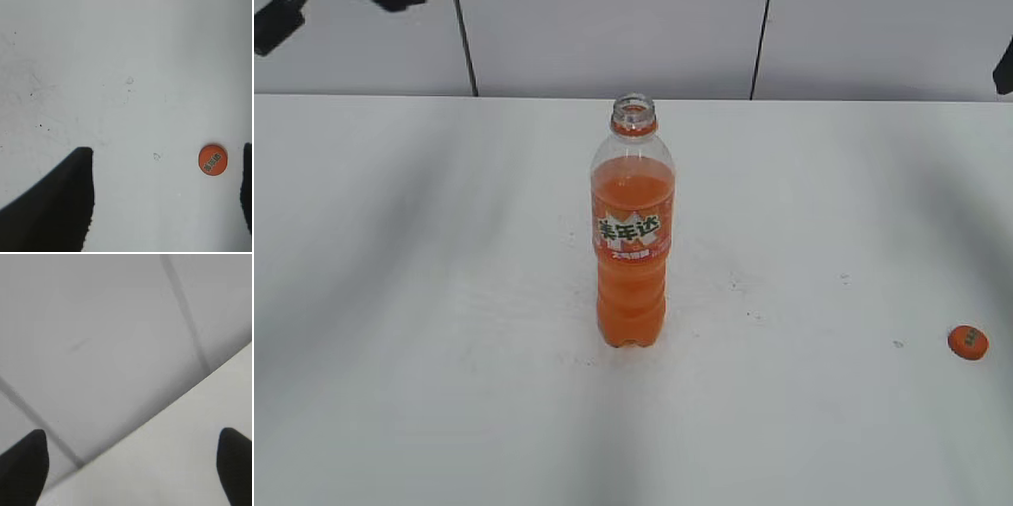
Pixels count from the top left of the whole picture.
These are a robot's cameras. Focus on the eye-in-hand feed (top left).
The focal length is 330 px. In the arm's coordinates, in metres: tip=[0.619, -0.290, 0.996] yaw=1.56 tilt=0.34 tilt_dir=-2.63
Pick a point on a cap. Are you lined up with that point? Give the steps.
Cap: at (212, 158)
Spot straight below the gripper: (200, 98)
Offset right in the picture ≈ 0.013 m
Offset up in the picture ≈ -0.060 m
Picture right, in the arm's axes = (cos(yaw), sin(yaw)) = (cos(1.56), sin(1.56)) = (0.011, 1.000)
Picture up, in the arm's axes = (-sin(yaw), cos(yaw)) = (-1.000, 0.011)
Move = offset right × picture right + offset up × picture up = 0.013 × (0.011, 1.000) + (-0.060) × (-1.000, 0.011) = (0.060, 0.012) m
Goal = tip + move = (0.619, -0.290) + (0.060, 0.012) = (0.679, -0.278) m
Distance to move = √(0.060² + 0.012²) = 0.061 m
Lined up (within 0.02 m)? 0.061 ≥ 0.02, so no
